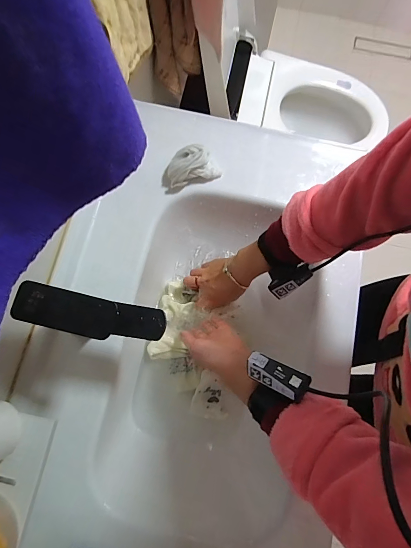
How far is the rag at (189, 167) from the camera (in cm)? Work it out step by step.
Endpoints: (167, 183), (220, 171)
Physical size ≈ 9.3 cm
Size in pixels = sqrt((220 - 167)^2 + (183 - 171)^2) = 54 px
Focal length ≈ 320 px
Depth = focal length * physical size / size in pixels = 320 * 9.3 / 54 = 55.1 cm
